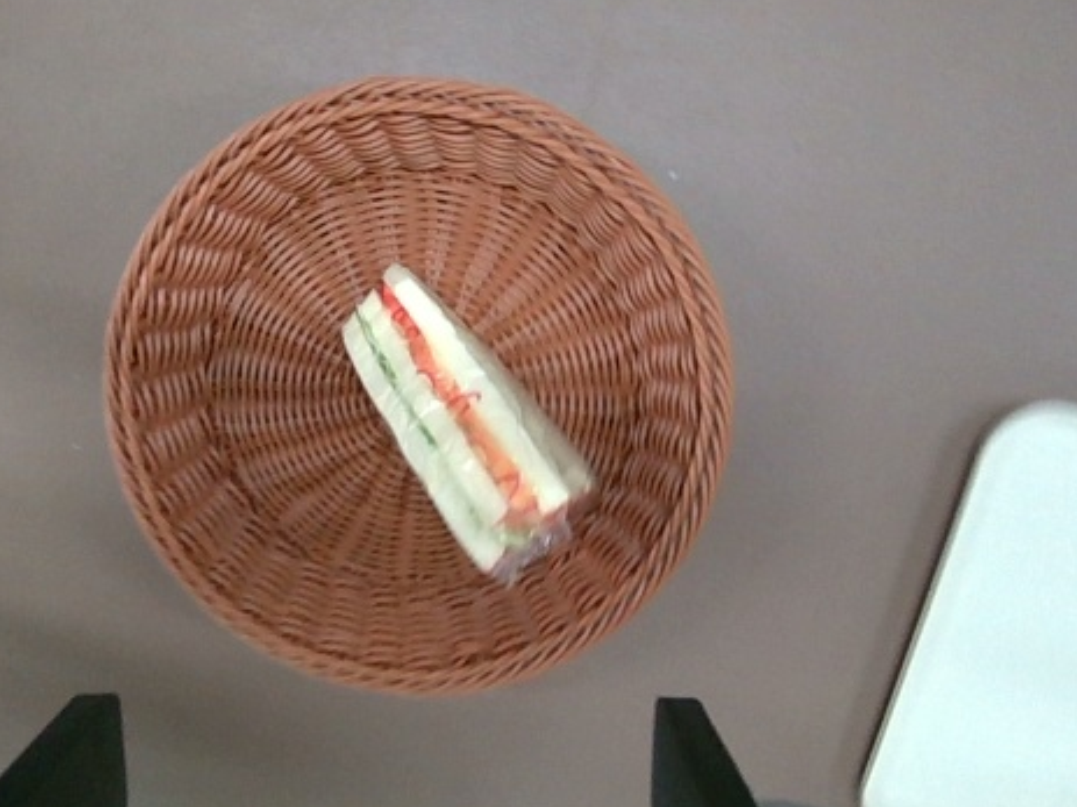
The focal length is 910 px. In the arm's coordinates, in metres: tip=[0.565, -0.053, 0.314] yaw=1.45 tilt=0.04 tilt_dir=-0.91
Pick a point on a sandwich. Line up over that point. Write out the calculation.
Sandwich: at (461, 419)
Where the gripper would land: (445, 447)
Error right in the picture ≈ 0.007 m
Error up in the picture ≈ 0.011 m
Picture right, in the arm's axes = (cos(yaw), sin(yaw)) = (cos(1.45), sin(1.45)) = (0.121, 0.993)
Picture up, in the arm's axes = (-sin(yaw), cos(yaw)) = (-0.993, 0.121)
Move = error right × picture right + error up × picture up = 0.007 × (0.121, 0.993) + 0.011 × (-0.993, 0.121) = (-0.010, 0.008) m
Target = tip + move = (0.565, -0.053) + (-0.010, 0.008) = (0.555, -0.045) m
Distance to move = √((-0.010)² + 0.008²) = 0.013 m
Lined up before moving (within 0.02 m)? 0.013 < 0.02, so yes
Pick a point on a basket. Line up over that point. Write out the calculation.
Basket: at (226, 552)
Where the gripper would land: (445, 447)
Error right in the picture ≈ -0.115 m
Error up in the picture ≈ -0.071 m
Picture right, in the arm's axes = (cos(yaw), sin(yaw)) = (cos(1.45), sin(1.45)) = (0.121, 0.993)
Picture up, in the arm's axes = (-sin(yaw), cos(yaw)) = (-0.993, 0.121)
Move = error right × picture right + error up × picture up = -0.115 × (0.121, 0.993) + (-0.071) × (-0.993, 0.121) = (0.057, -0.123) m
Target = tip + move = (0.565, -0.053) + (0.057, -0.123) = (0.622, -0.176) m
Distance to move = √(0.057² + (-0.123)²) = 0.136 m
Lined up before moving (within 0.02 m)? 0.136 ≥ 0.02, so no
